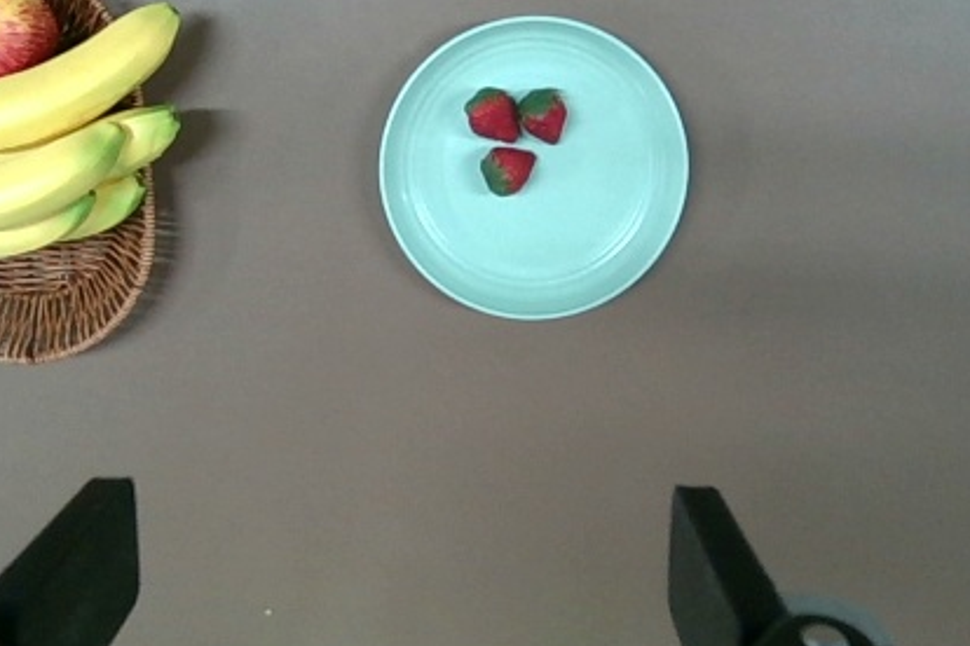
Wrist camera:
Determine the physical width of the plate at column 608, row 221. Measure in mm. 200 mm
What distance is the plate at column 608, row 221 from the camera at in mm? 611 mm
